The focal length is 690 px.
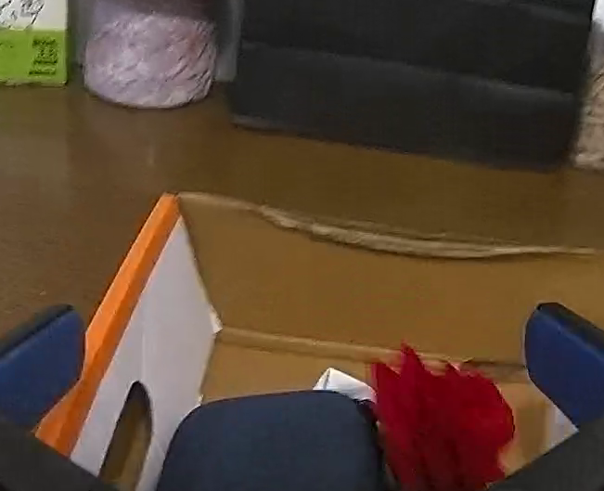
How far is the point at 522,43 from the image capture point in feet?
1.508

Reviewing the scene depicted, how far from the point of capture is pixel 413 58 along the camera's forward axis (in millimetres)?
475

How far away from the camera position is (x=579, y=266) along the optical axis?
0.894 ft

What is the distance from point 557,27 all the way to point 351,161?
0.579ft

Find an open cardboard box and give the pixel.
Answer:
(431,288)

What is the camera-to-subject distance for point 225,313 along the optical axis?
29.7 centimetres

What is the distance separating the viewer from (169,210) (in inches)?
10.21

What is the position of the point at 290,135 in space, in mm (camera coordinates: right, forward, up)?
(-8, 510, 81)

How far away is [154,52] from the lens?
495mm

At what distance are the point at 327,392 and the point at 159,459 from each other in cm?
6.1

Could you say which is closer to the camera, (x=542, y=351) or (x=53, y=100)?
(x=542, y=351)

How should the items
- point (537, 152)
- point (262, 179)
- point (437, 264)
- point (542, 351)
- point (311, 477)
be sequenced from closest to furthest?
point (542, 351) → point (311, 477) → point (437, 264) → point (262, 179) → point (537, 152)

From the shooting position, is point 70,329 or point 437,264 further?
point 437,264

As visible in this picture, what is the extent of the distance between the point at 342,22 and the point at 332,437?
0.339 m

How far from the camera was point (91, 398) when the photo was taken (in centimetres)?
17.9

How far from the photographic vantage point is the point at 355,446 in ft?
0.668

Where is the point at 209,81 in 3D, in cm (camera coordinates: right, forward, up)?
(-7.5, 54.4, 13.1)

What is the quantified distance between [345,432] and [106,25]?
39.6 cm
